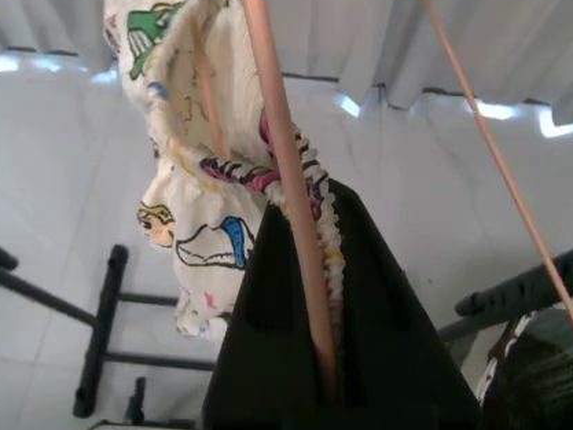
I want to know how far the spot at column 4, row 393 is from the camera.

Roughly 99.3 cm

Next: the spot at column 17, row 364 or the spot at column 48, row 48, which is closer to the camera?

The spot at column 17, row 364

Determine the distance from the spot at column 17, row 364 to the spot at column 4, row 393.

Roughly 6.5 cm

